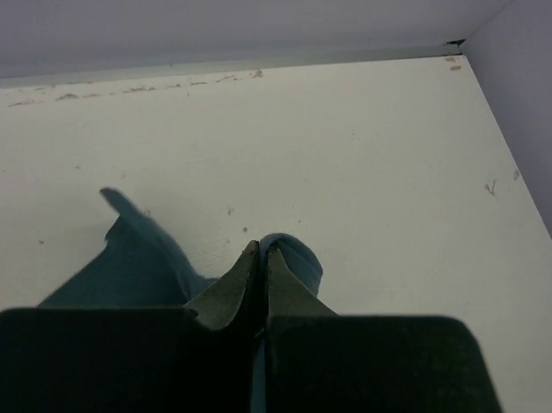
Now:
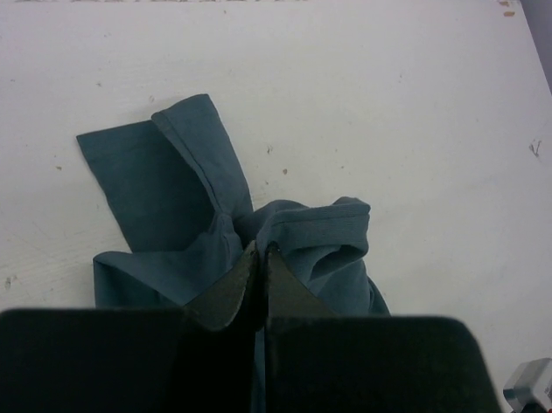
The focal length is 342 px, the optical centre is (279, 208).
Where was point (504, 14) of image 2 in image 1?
[451, 69]
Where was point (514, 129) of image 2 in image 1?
[468, 172]
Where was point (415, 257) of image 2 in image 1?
[374, 300]
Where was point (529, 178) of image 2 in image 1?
[486, 216]
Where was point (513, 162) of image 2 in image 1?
[469, 203]
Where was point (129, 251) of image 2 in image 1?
hidden
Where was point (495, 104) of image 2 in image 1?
[448, 150]
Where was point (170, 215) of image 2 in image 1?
[139, 277]
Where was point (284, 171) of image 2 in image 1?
[244, 229]
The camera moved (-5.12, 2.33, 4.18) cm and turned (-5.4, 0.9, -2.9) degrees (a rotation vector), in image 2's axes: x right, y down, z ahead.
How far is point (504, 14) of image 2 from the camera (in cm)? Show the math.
In image 1: (451, 69)
Lens distortion: small
Without the rotation = (451, 69) rotated by (5.4, -0.9, 2.9) degrees = (459, 40)
Disparity in x = 459 - 504 = -45 px
Pixels from centre = 459 - 279 = 180 px
Depth = (focal length · move right - pixels from centre · move ahead) / disparity = (342 · (-5.12) - 180 · 4.18) / (-45) = (-1751.04 - 752.4) / (-45) = -2503.44 / (-45) = 55.6 cm
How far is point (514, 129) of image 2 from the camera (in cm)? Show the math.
In image 1: (468, 172)
Lens distortion: small
Without the rotation = (468, 172) rotated by (5.4, -0.9, 2.9) degrees = (466, 149)
Disparity in x = 466 - 514 = -48 px
Pixels from centre = 466 - 279 = 187 px
Depth = (focal length · move right - pixels from centre · move ahead) / disparity = (342 · (-5.12) - 187 · 4.18) / (-48) = (-1751.04 - 781.66) / (-48) = -2532.7 / (-48) = 52.8 cm
